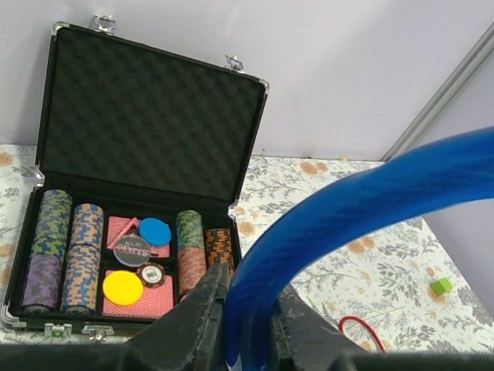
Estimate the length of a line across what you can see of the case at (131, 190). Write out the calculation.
Physical span: about 28.4 cm
Edge pixels: (37, 173), (230, 208)
Span in the image = sqrt((230 - 37)^2 + (208 - 173)^2) = 196 px
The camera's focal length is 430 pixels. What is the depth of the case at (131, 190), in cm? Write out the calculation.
Distance = focal length * physical span / span in the image = 430 * 28.4 / 196 = 62.3 cm
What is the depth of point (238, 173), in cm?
69.1
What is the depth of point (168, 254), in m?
0.623
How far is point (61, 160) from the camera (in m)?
0.602
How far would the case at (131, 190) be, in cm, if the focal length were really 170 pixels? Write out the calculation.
Distance = focal length * physical span / span in the image = 170 * 28.4 / 196 = 24.6 cm
